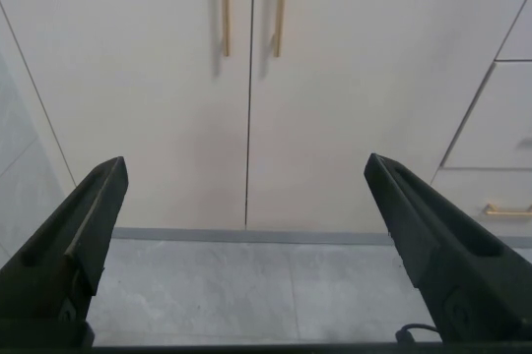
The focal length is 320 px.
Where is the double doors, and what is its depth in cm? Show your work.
Position in the image: (157, 117)
Opposite edges: (48, 116), (463, 116)
Size in pixels = 463 − 48 = 415 px
Actual size ≈ 80.4 cm
Depth = focal length × actual size ÷ size in pixels = 320 × 80.4 ÷ 415 = 62.0 cm
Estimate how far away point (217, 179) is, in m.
0.73
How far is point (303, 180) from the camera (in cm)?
72.6
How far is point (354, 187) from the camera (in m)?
0.74
